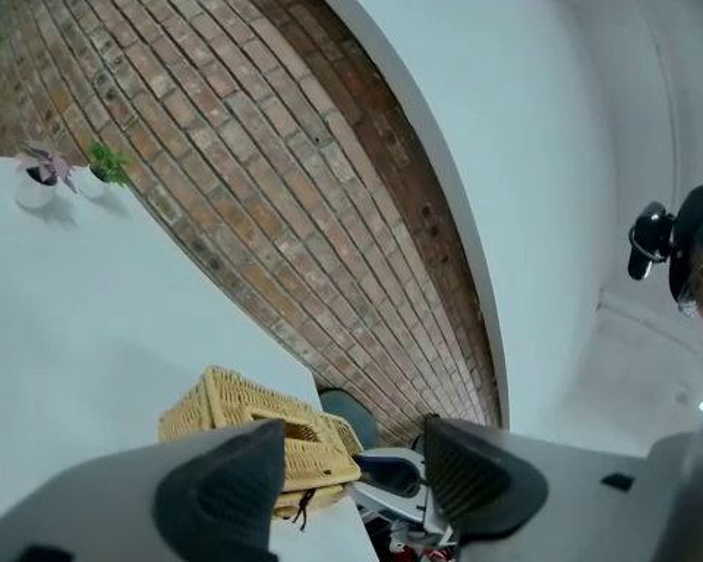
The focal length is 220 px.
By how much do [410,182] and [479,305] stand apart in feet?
1.998

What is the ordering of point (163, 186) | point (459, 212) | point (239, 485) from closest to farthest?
point (239, 485)
point (163, 186)
point (459, 212)

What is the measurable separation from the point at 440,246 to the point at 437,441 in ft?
2.426

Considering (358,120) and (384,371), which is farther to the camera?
(384,371)

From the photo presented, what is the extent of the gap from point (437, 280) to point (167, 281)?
0.776 metres

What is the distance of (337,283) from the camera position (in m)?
0.642

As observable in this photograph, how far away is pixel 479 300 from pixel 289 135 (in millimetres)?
857

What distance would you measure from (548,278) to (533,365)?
0.604 m

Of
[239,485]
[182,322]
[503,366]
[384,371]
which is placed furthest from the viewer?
[503,366]

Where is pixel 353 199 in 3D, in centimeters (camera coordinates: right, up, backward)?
(0.6, 22.3, -59.6)

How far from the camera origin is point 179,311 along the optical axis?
0.336 m

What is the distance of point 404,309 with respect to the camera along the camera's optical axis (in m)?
0.753

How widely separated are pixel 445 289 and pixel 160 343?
2.745 feet

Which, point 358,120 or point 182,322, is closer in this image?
point 182,322

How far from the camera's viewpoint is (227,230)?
505 millimetres

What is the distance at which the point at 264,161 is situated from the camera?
0.496 meters

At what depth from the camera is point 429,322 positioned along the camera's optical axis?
814 mm

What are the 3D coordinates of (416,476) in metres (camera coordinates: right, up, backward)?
(0.082, -0.241, -0.204)

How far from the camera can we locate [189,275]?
436 mm

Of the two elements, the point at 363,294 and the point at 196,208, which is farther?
the point at 363,294

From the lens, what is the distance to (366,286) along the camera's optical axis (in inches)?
26.71

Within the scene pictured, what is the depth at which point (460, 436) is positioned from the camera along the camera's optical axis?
59 mm

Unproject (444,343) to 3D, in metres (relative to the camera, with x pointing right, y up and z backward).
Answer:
(0.402, -0.262, -0.879)
